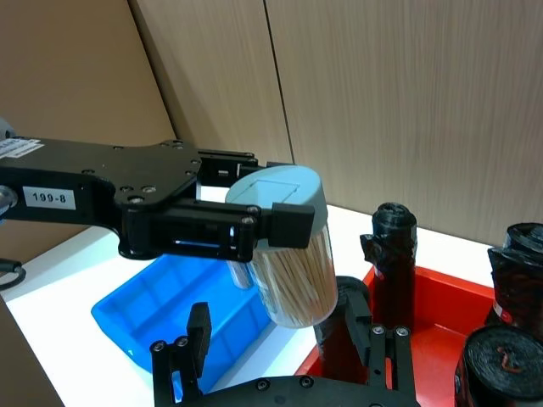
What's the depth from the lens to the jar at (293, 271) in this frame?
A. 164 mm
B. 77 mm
A
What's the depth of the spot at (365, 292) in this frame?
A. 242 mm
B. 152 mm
A
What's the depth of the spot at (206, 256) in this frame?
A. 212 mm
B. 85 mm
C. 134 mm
C
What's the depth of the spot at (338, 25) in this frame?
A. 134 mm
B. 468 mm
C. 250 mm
B
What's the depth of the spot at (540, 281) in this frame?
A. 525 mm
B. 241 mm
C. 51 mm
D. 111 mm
B
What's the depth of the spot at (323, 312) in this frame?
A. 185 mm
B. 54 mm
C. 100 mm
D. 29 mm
A
